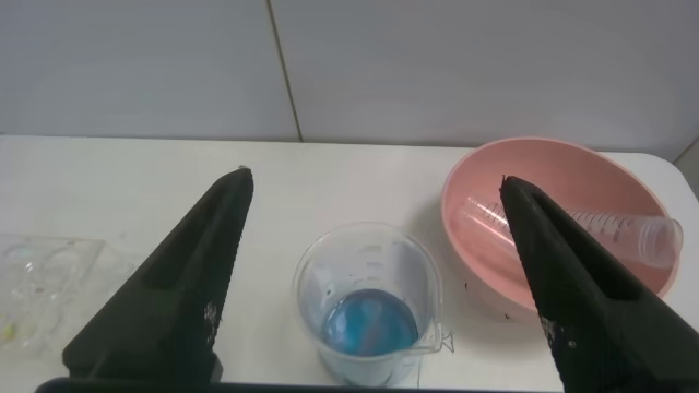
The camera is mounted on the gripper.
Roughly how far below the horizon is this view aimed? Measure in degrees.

~52 deg

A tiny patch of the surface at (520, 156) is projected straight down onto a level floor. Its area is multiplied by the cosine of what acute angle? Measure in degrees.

~61 deg

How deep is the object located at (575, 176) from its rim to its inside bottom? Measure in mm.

~70mm

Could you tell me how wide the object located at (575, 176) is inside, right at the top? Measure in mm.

~139mm

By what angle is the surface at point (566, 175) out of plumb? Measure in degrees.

~29 deg

